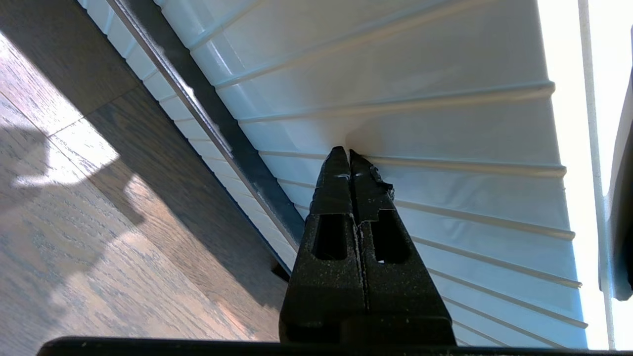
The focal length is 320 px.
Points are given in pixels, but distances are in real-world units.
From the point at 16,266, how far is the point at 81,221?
0.070m

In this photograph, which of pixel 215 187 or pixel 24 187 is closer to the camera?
pixel 24 187

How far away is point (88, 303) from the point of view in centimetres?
37.2

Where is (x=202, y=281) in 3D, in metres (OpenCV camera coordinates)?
(-0.164, 0.146, 0.455)

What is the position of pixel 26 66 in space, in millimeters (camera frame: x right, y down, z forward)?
(-294, -114, 321)

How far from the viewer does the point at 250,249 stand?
49.8cm

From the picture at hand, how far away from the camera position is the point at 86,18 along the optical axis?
1.126 feet

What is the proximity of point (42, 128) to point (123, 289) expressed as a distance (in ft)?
0.675

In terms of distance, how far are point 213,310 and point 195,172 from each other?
20.7cm

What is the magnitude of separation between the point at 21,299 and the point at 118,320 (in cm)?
10.0

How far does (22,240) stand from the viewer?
33.1 centimetres

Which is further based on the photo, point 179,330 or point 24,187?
point 179,330

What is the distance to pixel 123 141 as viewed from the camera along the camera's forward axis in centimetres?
37.8

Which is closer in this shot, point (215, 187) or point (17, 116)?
point (17, 116)

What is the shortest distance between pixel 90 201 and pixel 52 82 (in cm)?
13.3

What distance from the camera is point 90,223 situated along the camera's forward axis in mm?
366

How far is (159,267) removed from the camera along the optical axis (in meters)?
0.417

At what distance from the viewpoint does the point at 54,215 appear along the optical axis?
1.131 feet

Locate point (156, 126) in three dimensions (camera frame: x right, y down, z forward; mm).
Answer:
(-201, -66, 398)

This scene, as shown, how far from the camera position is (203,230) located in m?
0.448

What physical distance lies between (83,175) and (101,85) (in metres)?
0.104
